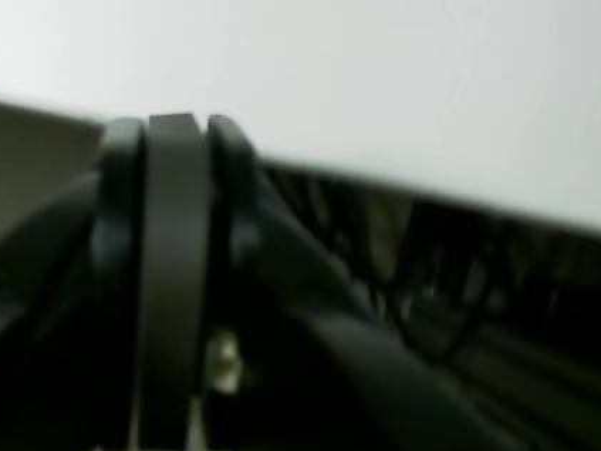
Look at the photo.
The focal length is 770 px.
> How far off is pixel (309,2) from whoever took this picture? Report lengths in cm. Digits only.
17.9
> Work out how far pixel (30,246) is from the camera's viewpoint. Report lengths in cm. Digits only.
8.5
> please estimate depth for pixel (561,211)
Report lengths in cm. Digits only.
18.2
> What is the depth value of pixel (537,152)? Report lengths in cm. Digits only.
18.1
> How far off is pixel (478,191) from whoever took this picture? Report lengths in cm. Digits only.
18.1
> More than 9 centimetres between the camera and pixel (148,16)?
Yes.
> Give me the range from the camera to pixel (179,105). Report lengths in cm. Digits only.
17.9
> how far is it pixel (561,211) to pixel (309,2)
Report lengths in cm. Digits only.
7.3
